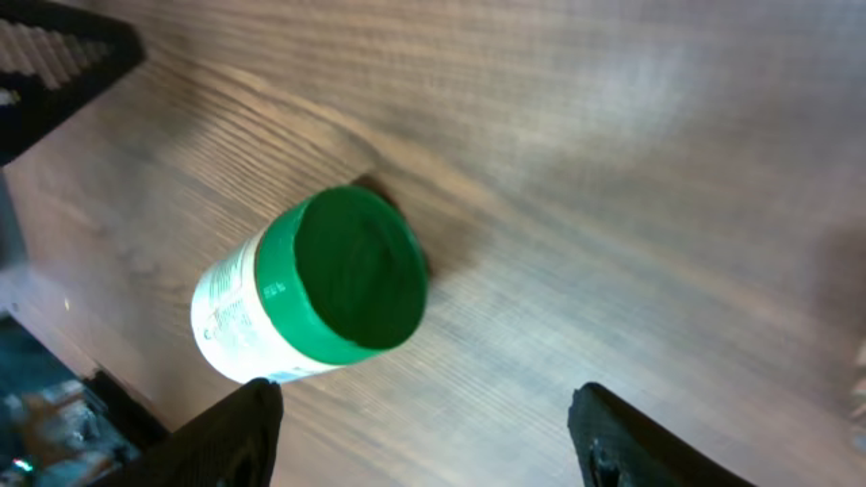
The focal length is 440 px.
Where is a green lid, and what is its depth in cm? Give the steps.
Position in the image: (341, 271)
Edge pixels: (304, 202), (379, 352)
Size in the image = √((379 - 304)² + (352 - 202)²) = 168 px
True size ≈ 6.1 cm
Depth = focal length × true size / size in the image = 440 × 6.1 / 168 = 16.0 cm
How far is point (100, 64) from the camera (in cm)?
19.0
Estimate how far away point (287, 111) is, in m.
0.205
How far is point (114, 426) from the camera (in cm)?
43.7
